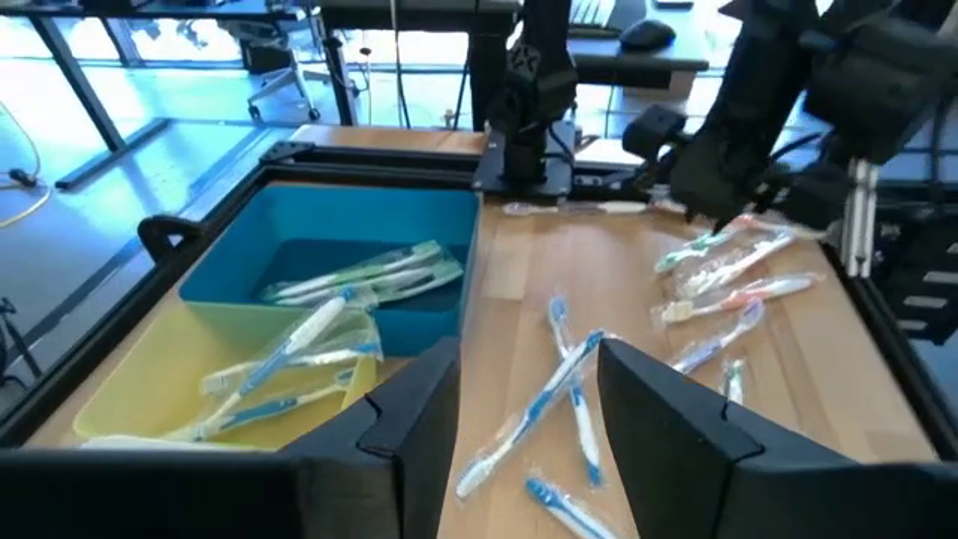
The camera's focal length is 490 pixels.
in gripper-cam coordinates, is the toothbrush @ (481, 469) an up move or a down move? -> down
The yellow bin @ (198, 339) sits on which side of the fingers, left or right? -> left
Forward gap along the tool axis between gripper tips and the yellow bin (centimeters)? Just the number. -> 28.6
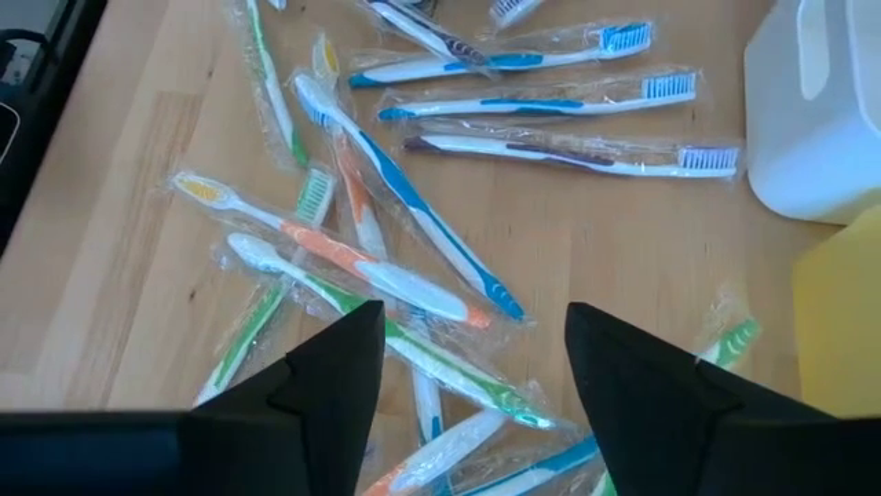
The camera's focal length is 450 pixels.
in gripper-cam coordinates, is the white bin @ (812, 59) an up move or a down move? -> up
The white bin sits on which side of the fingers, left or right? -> right
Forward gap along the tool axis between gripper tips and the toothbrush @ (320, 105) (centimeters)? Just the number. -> 17.1
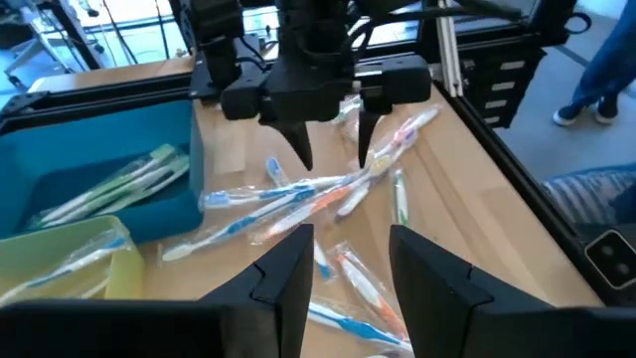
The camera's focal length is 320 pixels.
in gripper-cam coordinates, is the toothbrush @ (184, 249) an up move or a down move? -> down
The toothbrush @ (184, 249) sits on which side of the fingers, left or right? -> left
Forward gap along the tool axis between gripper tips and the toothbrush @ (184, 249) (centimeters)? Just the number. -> 21.9
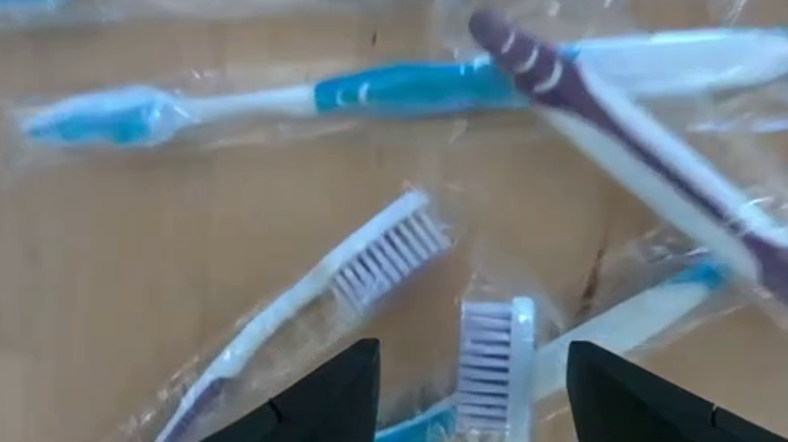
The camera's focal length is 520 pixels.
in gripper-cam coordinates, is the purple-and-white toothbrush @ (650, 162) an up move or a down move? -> up
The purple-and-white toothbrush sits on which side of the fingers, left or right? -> right
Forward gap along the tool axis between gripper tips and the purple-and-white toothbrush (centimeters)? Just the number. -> 1.0
